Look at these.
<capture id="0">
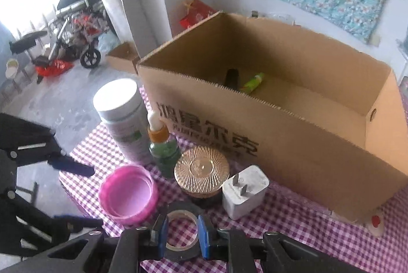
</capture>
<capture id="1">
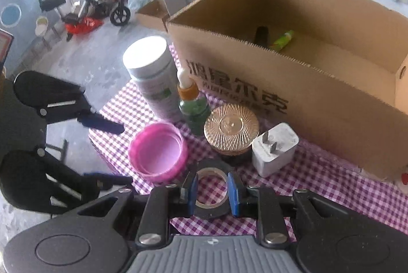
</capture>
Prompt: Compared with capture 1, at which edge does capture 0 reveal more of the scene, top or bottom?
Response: Top

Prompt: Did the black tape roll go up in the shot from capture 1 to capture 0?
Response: No

